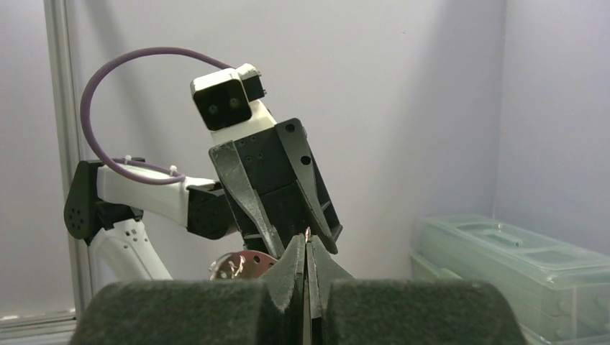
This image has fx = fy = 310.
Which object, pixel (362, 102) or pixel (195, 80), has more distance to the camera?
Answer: pixel (362, 102)
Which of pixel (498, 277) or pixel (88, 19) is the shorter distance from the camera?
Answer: pixel (498, 277)
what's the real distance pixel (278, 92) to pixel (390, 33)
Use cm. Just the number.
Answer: 32
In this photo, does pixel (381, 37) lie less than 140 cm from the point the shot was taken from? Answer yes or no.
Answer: yes
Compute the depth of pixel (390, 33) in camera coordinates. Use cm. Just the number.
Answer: 78
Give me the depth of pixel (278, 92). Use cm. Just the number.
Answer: 74
